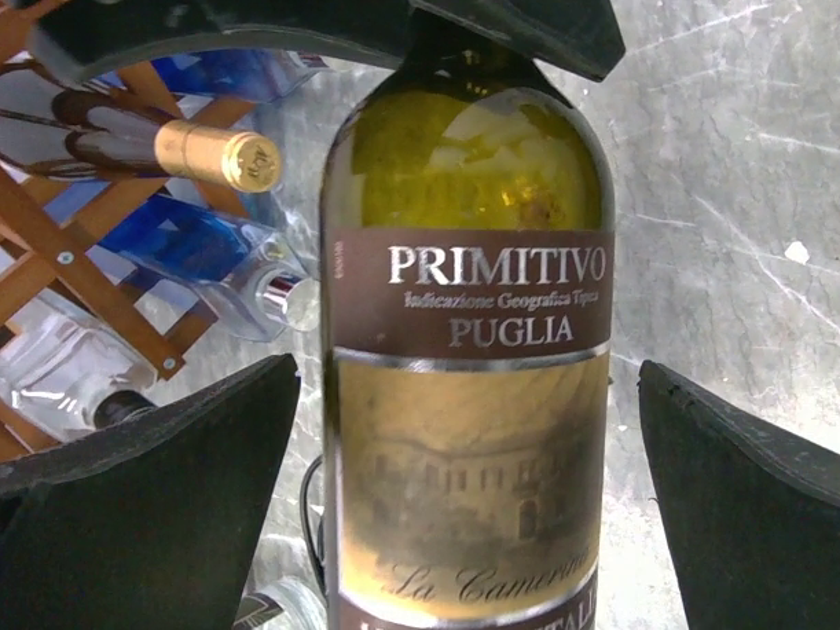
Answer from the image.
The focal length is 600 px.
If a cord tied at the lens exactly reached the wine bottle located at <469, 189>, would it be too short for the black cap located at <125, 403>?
yes
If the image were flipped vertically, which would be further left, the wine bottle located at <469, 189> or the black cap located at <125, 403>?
the black cap
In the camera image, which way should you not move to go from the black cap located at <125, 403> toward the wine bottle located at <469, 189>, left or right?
left
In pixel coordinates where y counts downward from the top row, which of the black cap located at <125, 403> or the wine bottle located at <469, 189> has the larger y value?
the black cap
